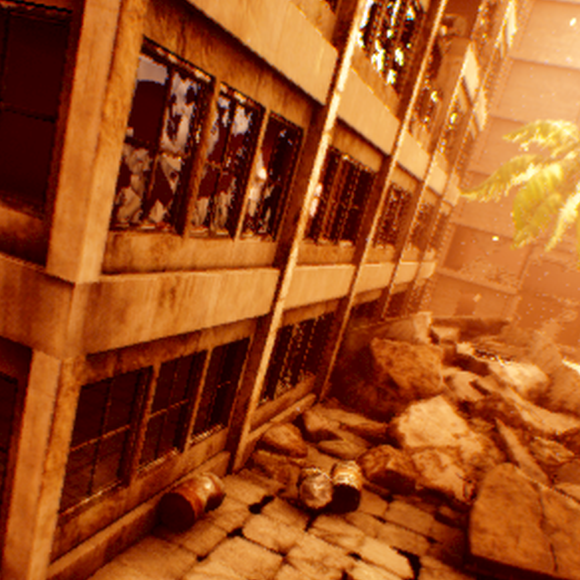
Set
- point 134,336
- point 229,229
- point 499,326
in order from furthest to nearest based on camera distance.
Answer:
point 499,326 → point 229,229 → point 134,336

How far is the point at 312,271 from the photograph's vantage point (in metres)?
11.4

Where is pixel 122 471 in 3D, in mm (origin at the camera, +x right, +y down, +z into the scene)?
(-2005, 2180, 7183)

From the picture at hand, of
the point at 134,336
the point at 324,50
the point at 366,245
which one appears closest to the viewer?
the point at 134,336

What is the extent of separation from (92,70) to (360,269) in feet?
33.5

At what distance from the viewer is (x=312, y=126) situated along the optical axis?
9.57 meters

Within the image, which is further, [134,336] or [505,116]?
[505,116]

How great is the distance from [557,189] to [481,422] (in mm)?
13272

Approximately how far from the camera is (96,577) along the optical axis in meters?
6.59

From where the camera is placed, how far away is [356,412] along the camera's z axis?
15.2m

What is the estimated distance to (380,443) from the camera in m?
13.1

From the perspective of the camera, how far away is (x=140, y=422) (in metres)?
7.17

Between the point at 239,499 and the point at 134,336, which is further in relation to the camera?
the point at 239,499

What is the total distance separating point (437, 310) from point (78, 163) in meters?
38.7

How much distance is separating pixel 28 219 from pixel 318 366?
10.0 metres

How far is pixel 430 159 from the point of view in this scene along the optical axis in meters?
18.9

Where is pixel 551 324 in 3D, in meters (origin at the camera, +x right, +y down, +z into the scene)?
(15.64, 2.47, 39.92)

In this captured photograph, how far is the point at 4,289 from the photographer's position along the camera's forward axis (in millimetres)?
5366

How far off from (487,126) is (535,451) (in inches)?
1201

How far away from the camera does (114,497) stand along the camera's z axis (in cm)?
699

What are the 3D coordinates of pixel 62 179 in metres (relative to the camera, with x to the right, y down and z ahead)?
(-1.81, -0.83, 5.12)

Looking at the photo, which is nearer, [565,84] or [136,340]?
[136,340]

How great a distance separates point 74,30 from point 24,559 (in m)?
4.55
